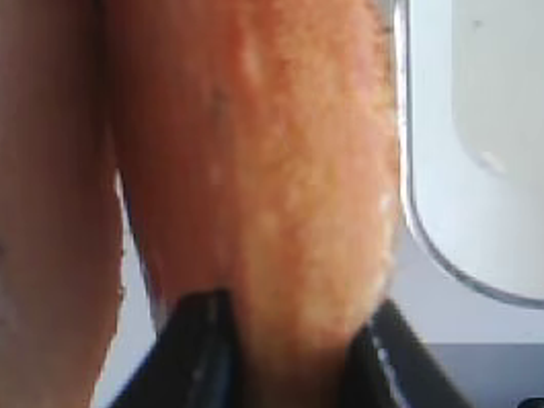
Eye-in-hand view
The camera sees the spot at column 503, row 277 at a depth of 190 millimeters.
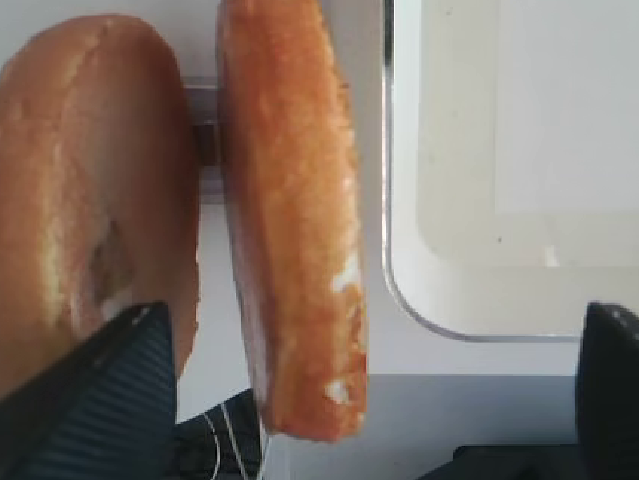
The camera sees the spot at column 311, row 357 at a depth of 129 millimeters.
